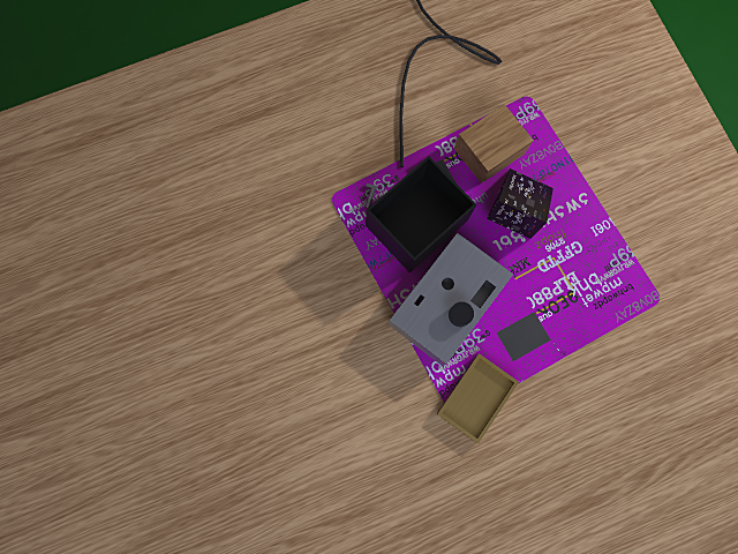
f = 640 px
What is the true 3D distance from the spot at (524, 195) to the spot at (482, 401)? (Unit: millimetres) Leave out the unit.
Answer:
275
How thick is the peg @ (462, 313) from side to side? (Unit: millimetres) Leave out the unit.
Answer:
30
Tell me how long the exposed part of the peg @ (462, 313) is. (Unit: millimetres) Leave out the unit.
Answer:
17
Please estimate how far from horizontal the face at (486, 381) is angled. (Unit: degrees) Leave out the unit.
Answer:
0
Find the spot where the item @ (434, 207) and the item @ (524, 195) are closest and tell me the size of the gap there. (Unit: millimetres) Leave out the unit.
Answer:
27
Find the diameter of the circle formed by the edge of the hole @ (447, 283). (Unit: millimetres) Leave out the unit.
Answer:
16
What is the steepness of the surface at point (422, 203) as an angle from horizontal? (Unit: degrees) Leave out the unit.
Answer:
0
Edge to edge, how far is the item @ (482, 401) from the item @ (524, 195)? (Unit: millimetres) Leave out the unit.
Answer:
177
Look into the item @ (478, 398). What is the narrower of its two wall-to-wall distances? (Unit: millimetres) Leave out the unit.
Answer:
54
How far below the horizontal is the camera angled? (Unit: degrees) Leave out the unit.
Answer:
78
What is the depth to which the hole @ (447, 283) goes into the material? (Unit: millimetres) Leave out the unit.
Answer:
31
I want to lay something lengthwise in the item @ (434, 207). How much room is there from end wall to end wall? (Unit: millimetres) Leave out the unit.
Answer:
104
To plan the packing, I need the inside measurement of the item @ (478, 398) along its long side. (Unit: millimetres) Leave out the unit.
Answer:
87
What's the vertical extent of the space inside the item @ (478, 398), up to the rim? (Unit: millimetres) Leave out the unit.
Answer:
8
